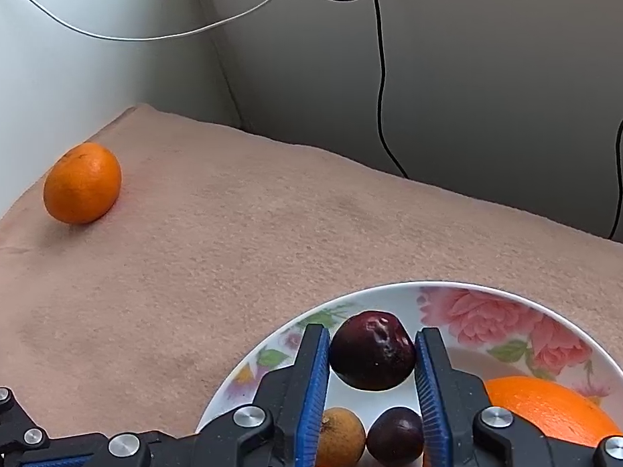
I need the dark plum at pixel (371, 350) at the white plate at pixel (506, 304). Do I move it left or right in the picture? Right
Does the dark plum at pixel (371, 350) span more than 10 mm in width? Return a boolean. True
If someone dragged the dark plum at pixel (371, 350) to the white plate at pixel (506, 304), would that drag bring the object closer to the camera or farther from it? Farther
To get the big orange at pixel (555, 405) over to the white plate at pixel (506, 304), would it have to move closer to the camera or farther from the camera? Farther
in the photo, does the white plate at pixel (506, 304) have to go down or up to get to the big orange at pixel (555, 405)? Down
Toward which side of the frame must the big orange at pixel (555, 405) be moved to get to the dark plum at pixel (371, 350)? Say left or right. Left
